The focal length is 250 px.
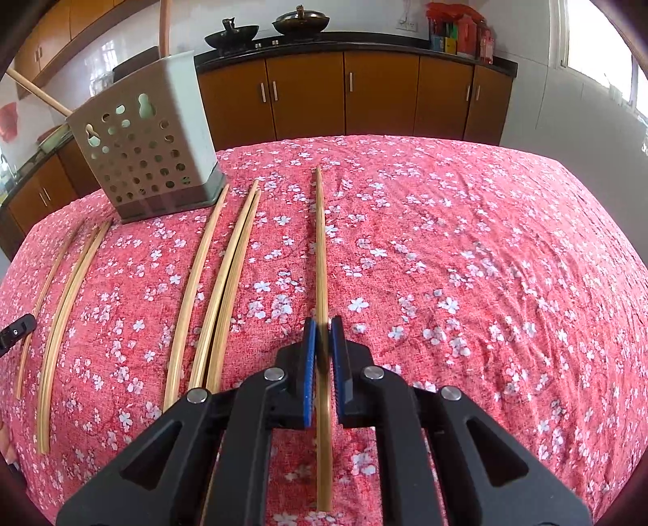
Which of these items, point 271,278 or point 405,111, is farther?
point 405,111

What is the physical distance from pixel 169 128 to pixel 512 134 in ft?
6.206

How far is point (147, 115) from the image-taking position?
0.131 meters

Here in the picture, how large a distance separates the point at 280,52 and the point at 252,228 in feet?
3.847

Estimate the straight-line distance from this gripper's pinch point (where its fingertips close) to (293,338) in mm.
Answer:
17

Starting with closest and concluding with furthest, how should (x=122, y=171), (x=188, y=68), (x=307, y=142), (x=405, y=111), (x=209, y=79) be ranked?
(x=188, y=68) < (x=122, y=171) < (x=307, y=142) < (x=209, y=79) < (x=405, y=111)

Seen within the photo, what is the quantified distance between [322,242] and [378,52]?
128.4 cm

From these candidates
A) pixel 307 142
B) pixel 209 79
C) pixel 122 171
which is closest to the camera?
pixel 122 171

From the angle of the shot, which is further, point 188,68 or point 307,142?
point 307,142

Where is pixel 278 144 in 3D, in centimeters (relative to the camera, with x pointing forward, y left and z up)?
(28.9, 5.7, 15.1)

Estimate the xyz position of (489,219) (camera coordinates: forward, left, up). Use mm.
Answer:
(186, -147, 39)

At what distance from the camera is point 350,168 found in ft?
0.789

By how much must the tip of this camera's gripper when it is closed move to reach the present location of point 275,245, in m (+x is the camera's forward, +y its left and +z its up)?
(0.044, 0.035, 0.049)

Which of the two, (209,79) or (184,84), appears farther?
(209,79)

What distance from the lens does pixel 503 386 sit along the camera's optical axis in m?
0.096

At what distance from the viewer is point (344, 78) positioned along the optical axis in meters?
0.992

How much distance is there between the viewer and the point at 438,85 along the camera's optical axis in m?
1.024

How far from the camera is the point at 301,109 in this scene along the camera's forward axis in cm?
109.9

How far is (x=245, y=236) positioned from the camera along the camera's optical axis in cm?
17.4

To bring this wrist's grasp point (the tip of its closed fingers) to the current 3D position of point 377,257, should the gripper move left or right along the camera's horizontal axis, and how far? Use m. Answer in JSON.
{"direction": "right", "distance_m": 0.034}

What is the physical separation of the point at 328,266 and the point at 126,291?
15.8 centimetres

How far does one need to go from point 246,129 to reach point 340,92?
52.2 cm

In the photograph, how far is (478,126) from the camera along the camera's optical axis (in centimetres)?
122.6

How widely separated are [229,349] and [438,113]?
62.07 inches

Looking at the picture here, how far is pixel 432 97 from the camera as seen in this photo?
1090 mm

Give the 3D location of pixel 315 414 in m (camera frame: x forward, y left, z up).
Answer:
(0.101, 0.004, -0.070)

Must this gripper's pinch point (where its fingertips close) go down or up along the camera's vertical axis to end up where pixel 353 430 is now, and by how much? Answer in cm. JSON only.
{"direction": "down", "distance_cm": 4.0}
